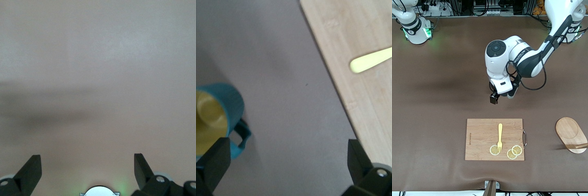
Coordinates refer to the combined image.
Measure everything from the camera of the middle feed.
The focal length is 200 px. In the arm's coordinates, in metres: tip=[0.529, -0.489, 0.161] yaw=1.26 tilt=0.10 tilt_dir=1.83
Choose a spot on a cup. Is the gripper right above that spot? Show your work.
Cup: at (196, 118)
Where the gripper would land: (287, 108)
Error right in the picture ~ -0.141 m
Error up in the picture ~ -0.009 m
Picture right, in the arm's axes = (cos(yaw), sin(yaw)) = (cos(1.26), sin(1.26)) = (0.306, 0.952)
Picture up, in the arm's axes = (-sin(yaw), cos(yaw)) = (-0.952, 0.306)
Move = error right * picture right + error up * picture up = -0.141 * (0.306, 0.952) + (-0.009) * (-0.952, 0.306) = (-0.035, -0.137) m
New position = tip + move = (0.529, -0.489) + (-0.035, -0.137) = (0.494, -0.626) m
Length of the move = sqrt((-0.035)**2 + (-0.137)**2) = 0.141 m
Lined up (within 0.02 m)? 0.141 >= 0.02, so no
